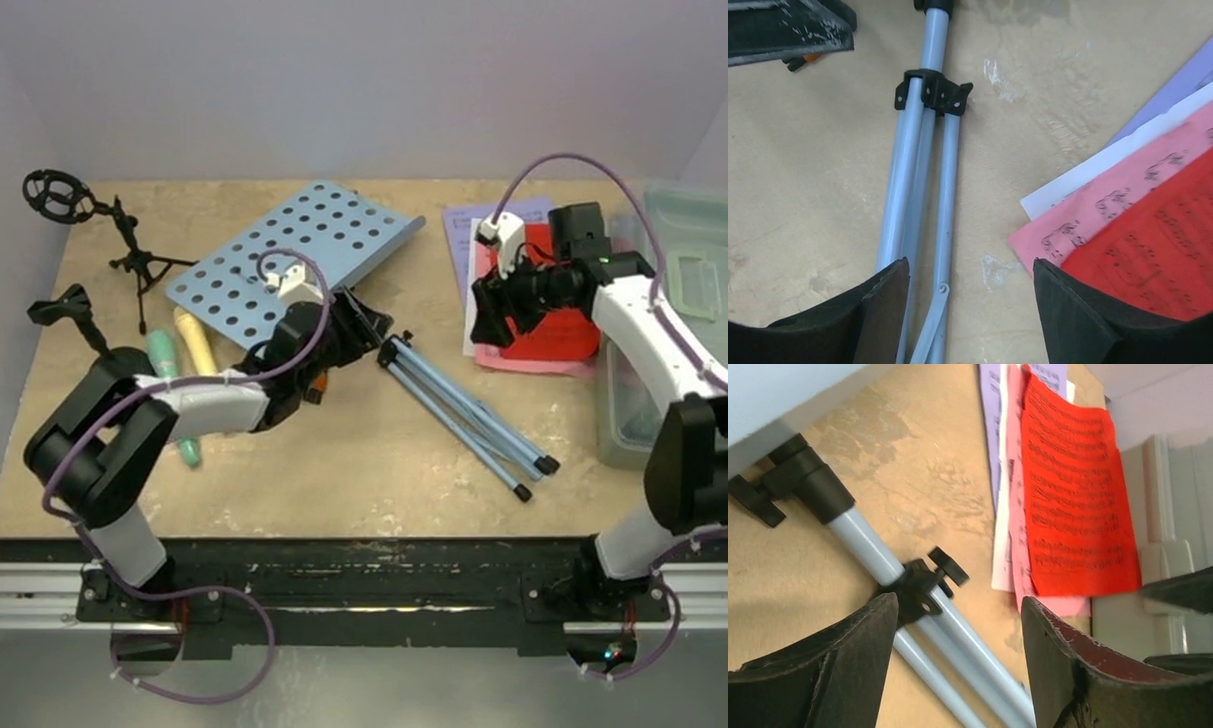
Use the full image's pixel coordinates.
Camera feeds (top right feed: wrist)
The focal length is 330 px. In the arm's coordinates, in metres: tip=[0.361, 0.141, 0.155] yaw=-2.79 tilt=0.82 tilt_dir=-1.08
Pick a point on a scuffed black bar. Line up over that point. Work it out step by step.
Scuffed black bar: pixel (748, 27)
Where the gripper would land: (995, 239)
Gap right in the image ≈ -0.104 m
Gap up in the image ≈ 0.112 m
Image right, in the arm's axes = (cos(yaw), sin(yaw)) = (cos(-2.79), sin(-2.79)) = (-0.939, -0.344)
Image up, in the arm's axes = (-sin(yaw), cos(yaw)) = (0.344, -0.939)
Move = gap right * image right + gap up * image up = -0.104 * (-0.939, -0.344) + 0.112 * (0.344, -0.939) = (0.136, -0.069) m
New position = tip + move = (0.361, 0.141) + (0.136, -0.069) = (0.497, 0.072) m
Length of the move = sqrt(0.136^2 + (-0.069)^2) = 0.153 m
Lined up already (within 0.02 m)? 0.153 >= 0.02, so no
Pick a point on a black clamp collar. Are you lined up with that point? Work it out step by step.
Black clamp collar: pixel (933, 91)
Where the gripper would land: (995, 239)
Gap right in the image ≈ -0.042 m
Gap up in the image ≈ 0.115 m
Image right, in the arm's axes = (cos(yaw), sin(yaw)) = (cos(-2.79), sin(-2.79)) = (-0.939, -0.344)
Image up, in the arm's axes = (-sin(yaw), cos(yaw)) = (0.344, -0.939)
Move = gap right * image right + gap up * image up = -0.042 * (-0.939, -0.344) + 0.115 * (0.344, -0.939) = (0.079, -0.094) m
New position = tip + move = (0.361, 0.141) + (0.079, -0.094) = (0.440, 0.047) m
Length of the move = sqrt(0.079^2 + (-0.094)^2) = 0.123 m
Lined up (within 0.02 m)? 0.123 >= 0.02, so no
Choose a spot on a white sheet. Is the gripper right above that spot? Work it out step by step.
White sheet: pixel (1073, 186)
Where the gripper would land: (995, 239)
Gap right in the image ≈ 0.065 m
Gap up in the image ≈ 0.044 m
Image right, in the arm's axes = (cos(yaw), sin(yaw)) = (cos(-2.79), sin(-2.79)) = (-0.939, -0.344)
Image up, in the arm's axes = (-sin(yaw), cos(yaw)) = (0.344, -0.939)
Move = gap right * image right + gap up * image up = 0.065 * (-0.939, -0.344) + 0.044 * (0.344, -0.939) = (-0.046, -0.064) m
New position = tip + move = (0.361, 0.141) + (-0.046, -0.064) = (0.315, 0.077) m
Length of the move = sqrt((-0.046)^2 + (-0.064)^2) = 0.079 m
Lined up (within 0.02 m)? 0.079 >= 0.02, so no
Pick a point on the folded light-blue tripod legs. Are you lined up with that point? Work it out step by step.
Folded light-blue tripod legs: pixel (911, 182)
Where the gripper would land: (995, 239)
Gap right in the image ≈ -0.059 m
Gap up in the image ≈ 0.045 m
Image right, in the arm's axes = (cos(yaw), sin(yaw)) = (cos(-2.79), sin(-2.79)) = (-0.939, -0.344)
Image up, in the arm's axes = (-sin(yaw), cos(yaw)) = (0.344, -0.939)
Move = gap right * image right + gap up * image up = -0.059 * (-0.939, -0.344) + 0.045 * (0.344, -0.939) = (0.071, -0.022) m
New position = tip + move = (0.361, 0.141) + (0.071, -0.022) = (0.432, 0.119) m
Length of the move = sqrt(0.071^2 + (-0.022)^2) = 0.074 m
Lined up (within 0.02 m)? 0.074 >= 0.02, so no
